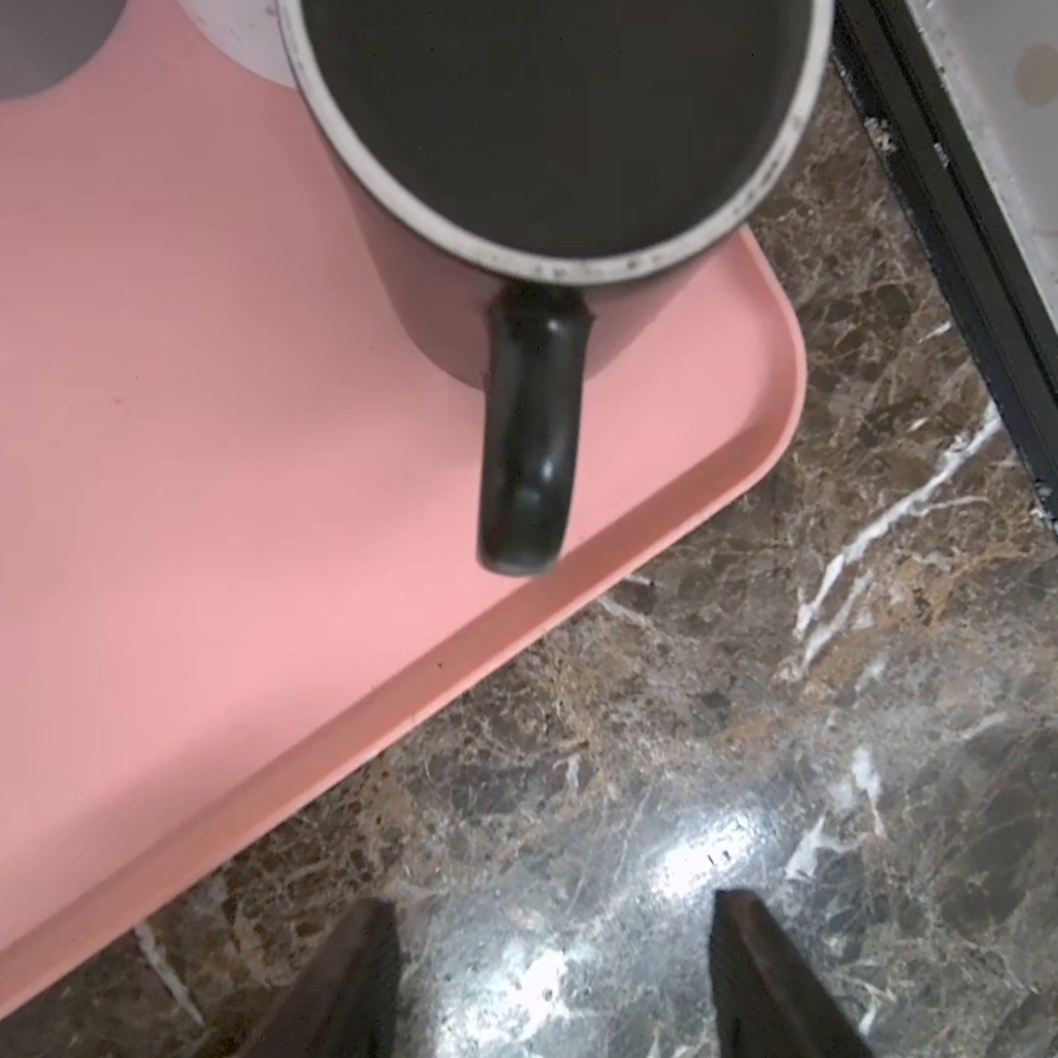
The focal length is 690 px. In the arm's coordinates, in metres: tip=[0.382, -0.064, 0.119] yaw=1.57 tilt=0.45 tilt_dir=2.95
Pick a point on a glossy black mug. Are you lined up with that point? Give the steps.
Glossy black mug: pixel (551, 79)
Going straight down, the gripper lands at: (515, 713)
Offset right in the image: about 0.001 m
Offset up in the image: about 0.109 m
Image right, in the arm's axes = (cos(yaw), sin(yaw)) = (cos(1.57), sin(1.57)) = (0.001, 1.000)
Image up, in the arm's axes = (-sin(yaw), cos(yaw)) = (-1.000, 0.001)
Move = offset right * image right + offset up * image up = 0.001 * (0.001, 1.000) + 0.109 * (-1.000, 0.001) = (-0.109, 0.001) m
Goal = tip + move = (0.382, -0.064) + (-0.109, 0.001) = (0.273, -0.063) m
Distance to move = sqrt((-0.109)^2 + 0.001^2) = 0.109 m
Lined up (within 0.02 m)? 0.109 >= 0.02, so no
